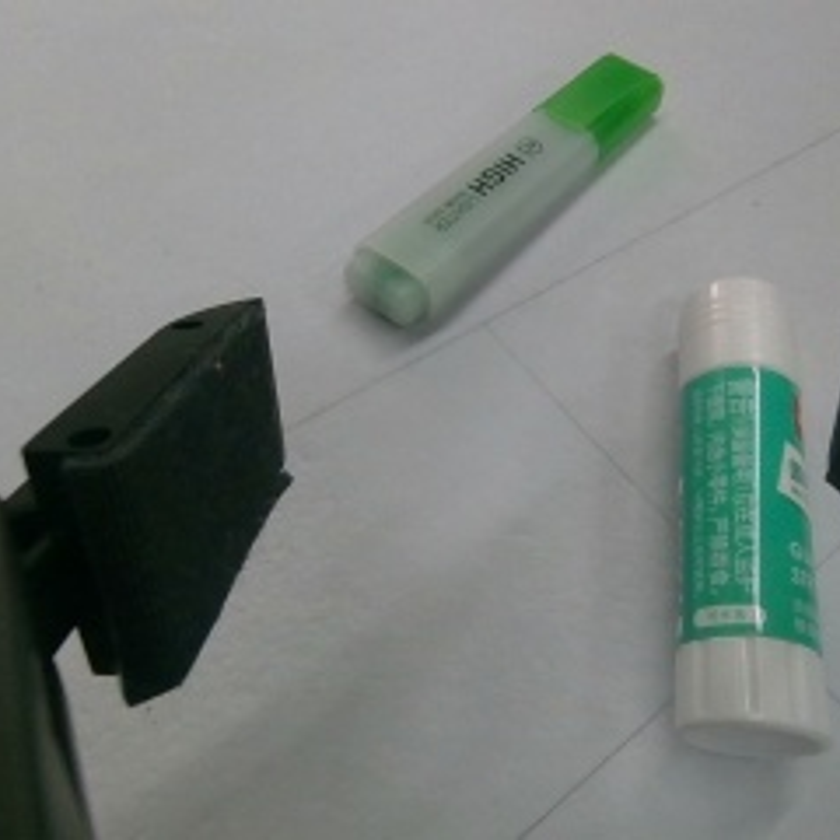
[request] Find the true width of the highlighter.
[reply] 2.4 centimeters
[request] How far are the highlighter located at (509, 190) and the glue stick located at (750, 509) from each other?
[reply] 10.4 centimeters
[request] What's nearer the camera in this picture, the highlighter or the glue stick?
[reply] The glue stick
